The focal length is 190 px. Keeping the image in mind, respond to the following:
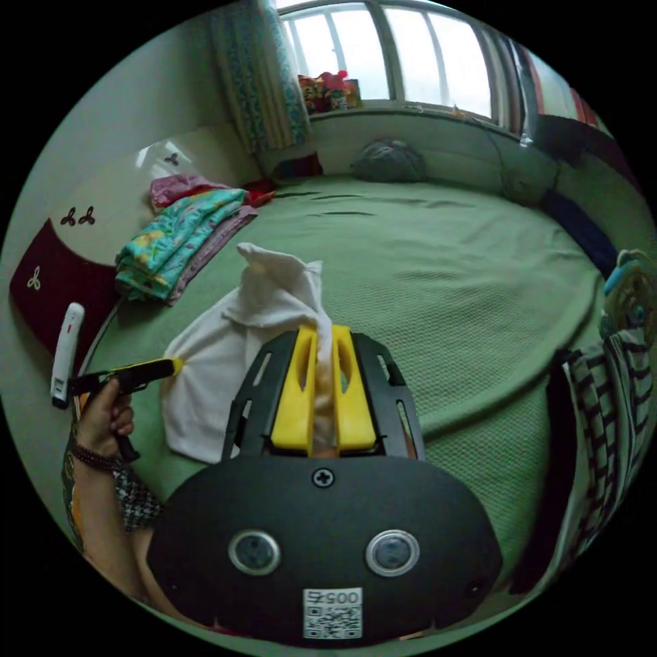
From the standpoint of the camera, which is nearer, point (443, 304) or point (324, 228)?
point (443, 304)

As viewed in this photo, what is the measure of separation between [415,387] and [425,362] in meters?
0.04

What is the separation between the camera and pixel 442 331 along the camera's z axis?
25.6 centimetres

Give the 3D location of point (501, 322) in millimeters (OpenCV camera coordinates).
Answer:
(286, -18, 244)

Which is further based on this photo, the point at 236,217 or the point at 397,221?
the point at 236,217

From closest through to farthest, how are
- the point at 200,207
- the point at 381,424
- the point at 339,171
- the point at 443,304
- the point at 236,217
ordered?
the point at 381,424
the point at 443,304
the point at 200,207
the point at 236,217
the point at 339,171

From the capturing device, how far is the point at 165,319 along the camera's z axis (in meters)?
0.39

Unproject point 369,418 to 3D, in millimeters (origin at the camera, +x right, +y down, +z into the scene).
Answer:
(15, 32, 67)

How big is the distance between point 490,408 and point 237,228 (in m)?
0.85

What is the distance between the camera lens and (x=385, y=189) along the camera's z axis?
67.7cm

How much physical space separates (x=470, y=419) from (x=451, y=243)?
1.303 feet

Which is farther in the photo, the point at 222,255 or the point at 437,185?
the point at 437,185

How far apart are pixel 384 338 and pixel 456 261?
260mm

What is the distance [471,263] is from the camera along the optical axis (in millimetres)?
329

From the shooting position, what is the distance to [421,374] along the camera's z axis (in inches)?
8.96

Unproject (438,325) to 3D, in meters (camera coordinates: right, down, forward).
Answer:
(0.163, -0.013, 0.262)

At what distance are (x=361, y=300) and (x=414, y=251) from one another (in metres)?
0.19

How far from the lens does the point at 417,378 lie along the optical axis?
22.6 centimetres

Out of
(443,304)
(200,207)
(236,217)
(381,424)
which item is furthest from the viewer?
(236,217)

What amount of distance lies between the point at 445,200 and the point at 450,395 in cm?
77.5

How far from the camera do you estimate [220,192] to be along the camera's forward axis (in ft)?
1.71

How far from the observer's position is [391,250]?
1.255 ft

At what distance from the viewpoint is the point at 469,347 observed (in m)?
0.24
